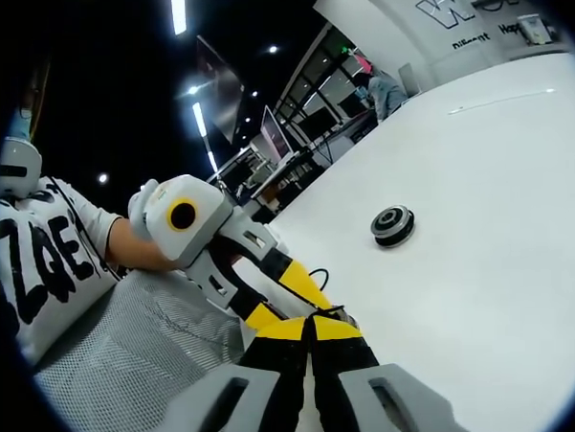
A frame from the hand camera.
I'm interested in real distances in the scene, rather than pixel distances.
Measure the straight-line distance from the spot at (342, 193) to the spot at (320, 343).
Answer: Just about 34.0 cm.
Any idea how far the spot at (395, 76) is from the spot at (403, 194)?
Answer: They're about 238.8 cm apart.
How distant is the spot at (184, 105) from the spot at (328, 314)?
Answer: 357.2 cm
